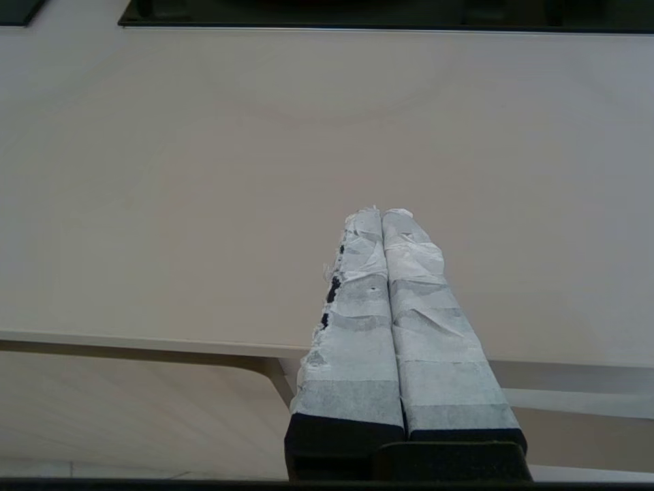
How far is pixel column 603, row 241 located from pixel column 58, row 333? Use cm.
31.6 cm.

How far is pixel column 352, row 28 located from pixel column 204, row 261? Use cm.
24.4 cm.

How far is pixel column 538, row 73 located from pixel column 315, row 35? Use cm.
18.4 cm.

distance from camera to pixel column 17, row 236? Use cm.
28.6 cm.

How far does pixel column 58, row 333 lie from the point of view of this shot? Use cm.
24.7 cm.

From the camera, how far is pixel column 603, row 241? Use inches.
10.0 in.

